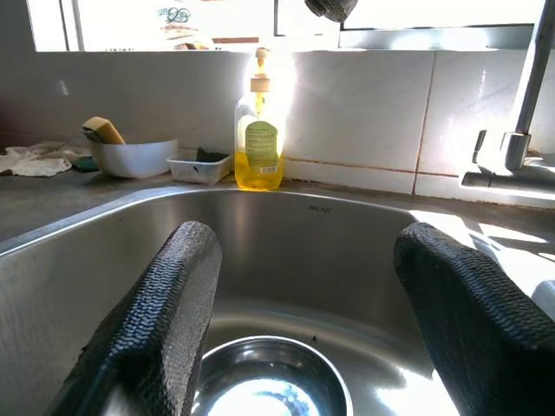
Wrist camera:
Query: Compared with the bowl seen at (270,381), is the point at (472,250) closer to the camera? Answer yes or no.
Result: yes
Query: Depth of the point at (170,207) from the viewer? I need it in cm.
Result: 46.1 centimeters
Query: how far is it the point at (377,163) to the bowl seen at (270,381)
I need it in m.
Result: 0.310 meters
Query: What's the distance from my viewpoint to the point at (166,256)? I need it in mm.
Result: 76 millimeters
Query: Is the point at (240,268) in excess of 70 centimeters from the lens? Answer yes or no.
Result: no
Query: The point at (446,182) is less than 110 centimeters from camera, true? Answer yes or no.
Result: yes
